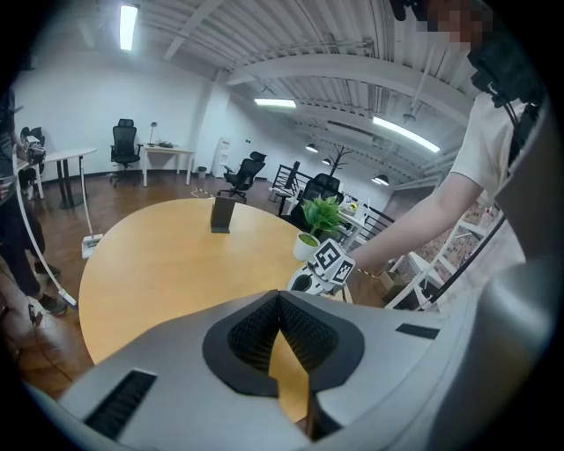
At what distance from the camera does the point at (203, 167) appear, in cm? 317 centimeters or so.
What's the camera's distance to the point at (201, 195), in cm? That's 237 centimeters.
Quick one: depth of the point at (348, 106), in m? 2.39 meters, roughly.
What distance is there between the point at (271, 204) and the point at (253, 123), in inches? Straight line: 123 inches.
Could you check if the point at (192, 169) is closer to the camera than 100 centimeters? no
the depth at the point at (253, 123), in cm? Approximately 397 centimeters.
